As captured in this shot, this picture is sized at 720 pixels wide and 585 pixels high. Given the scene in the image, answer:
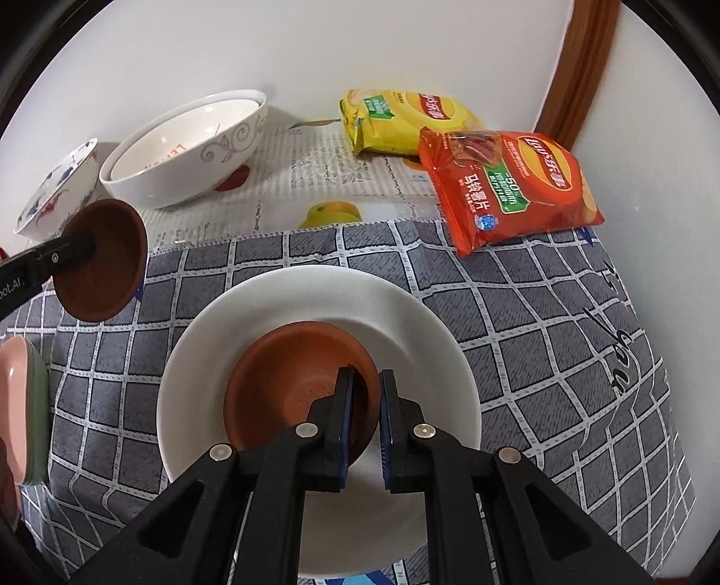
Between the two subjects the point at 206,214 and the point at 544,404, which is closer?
the point at 544,404

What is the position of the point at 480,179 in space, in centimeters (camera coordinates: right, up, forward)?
(8.5, 9.4, 17.7)

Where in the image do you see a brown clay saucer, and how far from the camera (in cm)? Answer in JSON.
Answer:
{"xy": [293, 383], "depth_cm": 12.1}

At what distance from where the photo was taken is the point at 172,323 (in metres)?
0.16

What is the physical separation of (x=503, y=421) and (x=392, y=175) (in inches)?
9.13

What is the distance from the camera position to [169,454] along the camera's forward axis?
73mm

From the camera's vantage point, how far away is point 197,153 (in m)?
0.16

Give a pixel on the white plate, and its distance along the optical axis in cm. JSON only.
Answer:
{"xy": [419, 342], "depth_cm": 11.4}

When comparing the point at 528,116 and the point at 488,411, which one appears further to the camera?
the point at 528,116

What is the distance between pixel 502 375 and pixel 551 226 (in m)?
0.15

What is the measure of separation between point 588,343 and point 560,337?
0.03 meters

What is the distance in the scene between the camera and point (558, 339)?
0.535ft

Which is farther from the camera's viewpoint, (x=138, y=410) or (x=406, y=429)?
(x=138, y=410)

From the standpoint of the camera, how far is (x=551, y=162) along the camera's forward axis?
0.611 feet

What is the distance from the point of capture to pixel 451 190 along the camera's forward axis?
186 mm

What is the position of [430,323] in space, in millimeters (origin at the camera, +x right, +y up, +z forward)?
(26, -7, 110)

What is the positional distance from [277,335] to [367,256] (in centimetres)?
9.4

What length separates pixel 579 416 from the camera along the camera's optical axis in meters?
0.12

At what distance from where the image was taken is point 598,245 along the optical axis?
22.5cm
